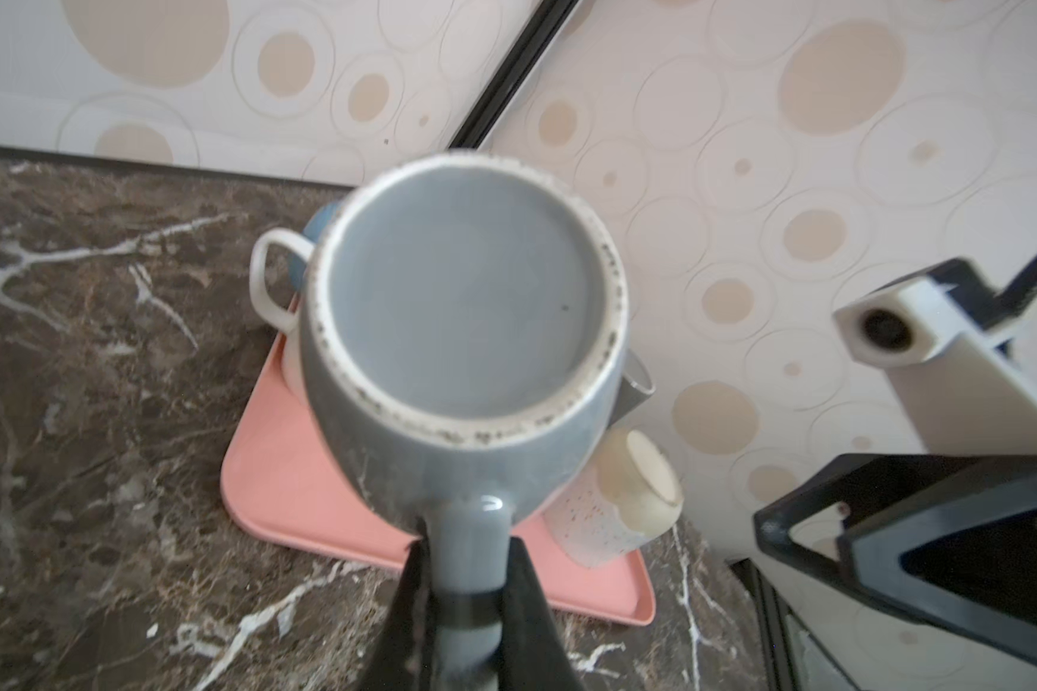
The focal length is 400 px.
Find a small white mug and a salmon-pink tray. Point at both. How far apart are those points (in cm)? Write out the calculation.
Small white mug: at (622, 503), depth ≈ 31.6 cm
Salmon-pink tray: at (293, 501), depth ≈ 23.2 cm
Difference across the image ≈ 22.7 cm
Depth difference = 31.6 - 23.2 = 8.4 cm
Total distance = sqrt(difference across the image^2 + depth difference^2) = sqrt(22.7^2 + 8.4^2) = 24.2 cm
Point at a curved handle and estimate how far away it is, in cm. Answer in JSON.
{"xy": [276, 315], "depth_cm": 28.3}
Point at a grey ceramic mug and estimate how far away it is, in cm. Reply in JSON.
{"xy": [463, 320], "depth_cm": 6.8}
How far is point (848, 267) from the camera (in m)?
0.467
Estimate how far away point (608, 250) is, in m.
0.068
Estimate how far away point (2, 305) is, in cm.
20.7
